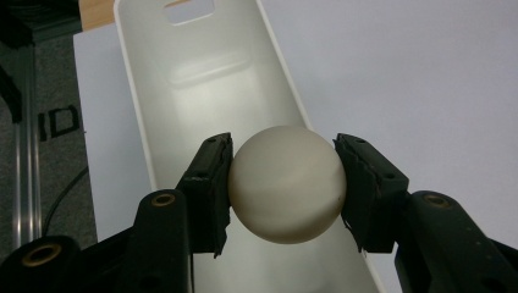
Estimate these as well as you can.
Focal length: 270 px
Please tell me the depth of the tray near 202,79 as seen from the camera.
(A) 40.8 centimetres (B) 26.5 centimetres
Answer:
B
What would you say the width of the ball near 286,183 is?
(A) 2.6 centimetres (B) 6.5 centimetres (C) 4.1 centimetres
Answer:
C
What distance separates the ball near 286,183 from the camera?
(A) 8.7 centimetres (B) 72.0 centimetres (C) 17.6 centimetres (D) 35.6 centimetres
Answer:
A
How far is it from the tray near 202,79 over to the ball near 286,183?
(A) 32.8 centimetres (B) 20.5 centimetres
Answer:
B
